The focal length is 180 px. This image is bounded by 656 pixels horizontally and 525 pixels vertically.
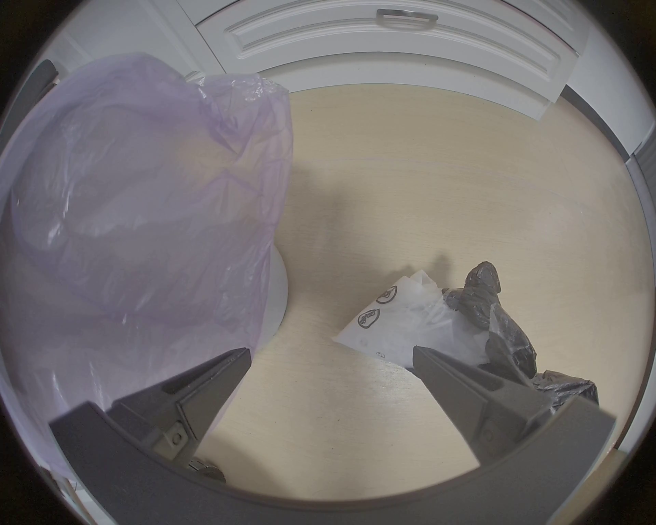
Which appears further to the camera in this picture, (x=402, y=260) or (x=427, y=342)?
(x=402, y=260)

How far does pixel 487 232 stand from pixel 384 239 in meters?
0.15

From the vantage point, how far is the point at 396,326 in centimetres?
13.5

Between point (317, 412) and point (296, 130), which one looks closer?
point (317, 412)

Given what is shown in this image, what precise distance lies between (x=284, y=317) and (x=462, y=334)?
0.19 m

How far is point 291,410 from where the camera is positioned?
0.610ft

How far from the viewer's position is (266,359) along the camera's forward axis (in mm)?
211

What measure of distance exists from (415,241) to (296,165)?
8.67 inches

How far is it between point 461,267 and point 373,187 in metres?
0.16

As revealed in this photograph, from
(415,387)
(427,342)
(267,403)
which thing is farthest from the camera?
(267,403)

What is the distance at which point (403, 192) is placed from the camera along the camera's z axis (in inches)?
8.73

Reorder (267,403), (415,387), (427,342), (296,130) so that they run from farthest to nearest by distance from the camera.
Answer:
(296,130), (267,403), (415,387), (427,342)

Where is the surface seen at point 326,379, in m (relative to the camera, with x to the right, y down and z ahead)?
(-0.001, 0.139, 0.189)

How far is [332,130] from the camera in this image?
0.27 m

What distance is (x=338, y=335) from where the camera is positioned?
0.19m

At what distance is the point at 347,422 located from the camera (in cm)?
17.0

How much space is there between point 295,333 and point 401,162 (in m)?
0.28

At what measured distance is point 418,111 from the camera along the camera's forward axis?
0.25 meters

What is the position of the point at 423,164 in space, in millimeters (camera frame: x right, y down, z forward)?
(143, -148, 224)

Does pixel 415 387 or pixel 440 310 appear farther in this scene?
pixel 415 387

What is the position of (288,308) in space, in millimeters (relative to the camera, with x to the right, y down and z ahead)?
(-51, 58, 221)

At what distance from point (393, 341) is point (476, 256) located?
0.533 ft

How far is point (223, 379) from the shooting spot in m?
0.06
